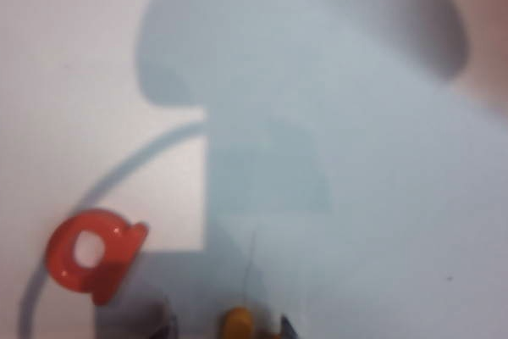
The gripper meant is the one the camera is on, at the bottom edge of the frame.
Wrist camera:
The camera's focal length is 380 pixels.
the orange-red letter at (x=92, y=253) side relative to gripper (left/right) ... Left.
